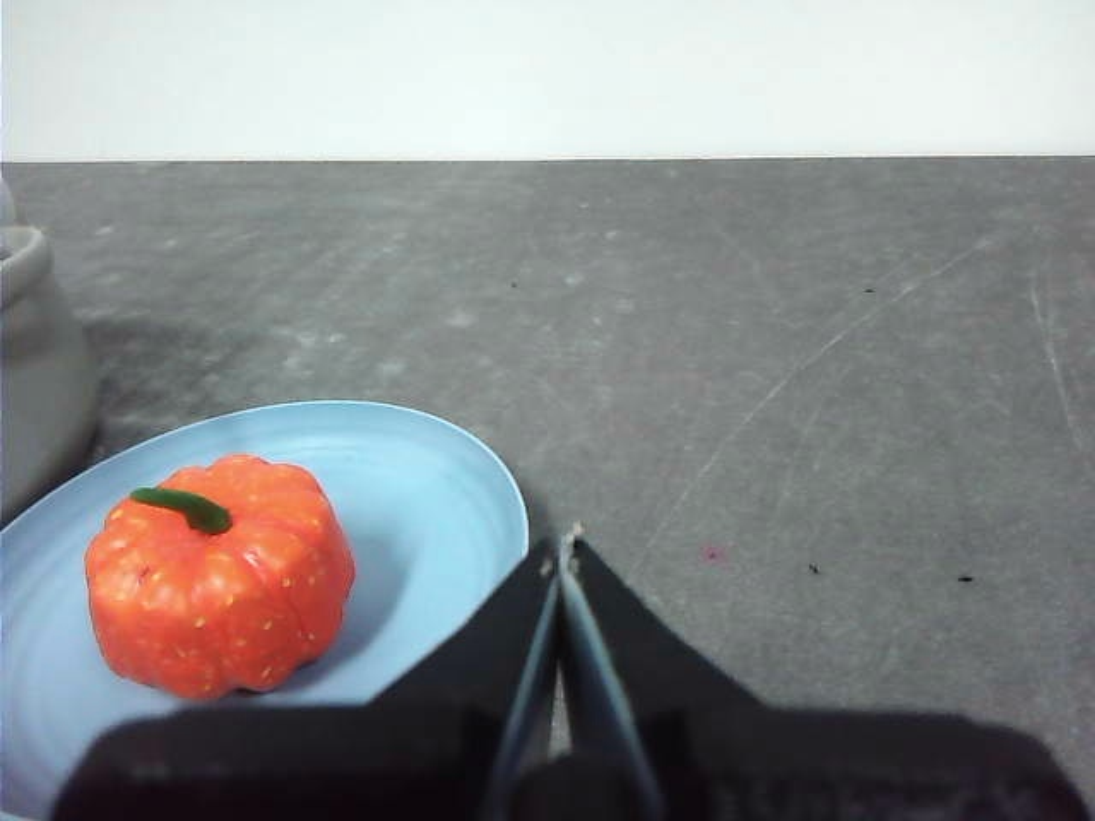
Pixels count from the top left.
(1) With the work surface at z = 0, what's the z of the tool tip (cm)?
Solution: 11.6 centimeters
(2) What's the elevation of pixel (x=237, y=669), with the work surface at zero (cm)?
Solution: 2.7 centimeters
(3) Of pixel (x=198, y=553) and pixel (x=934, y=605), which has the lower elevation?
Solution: Pixel (x=934, y=605)
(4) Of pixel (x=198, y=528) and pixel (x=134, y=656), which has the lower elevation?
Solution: Pixel (x=134, y=656)
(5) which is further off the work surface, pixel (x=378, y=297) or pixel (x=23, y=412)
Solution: Pixel (x=23, y=412)
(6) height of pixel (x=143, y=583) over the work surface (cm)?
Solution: 5.5 centimeters
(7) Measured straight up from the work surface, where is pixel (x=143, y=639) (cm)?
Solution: 4.3 centimeters
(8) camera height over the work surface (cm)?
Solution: 21.3 centimeters
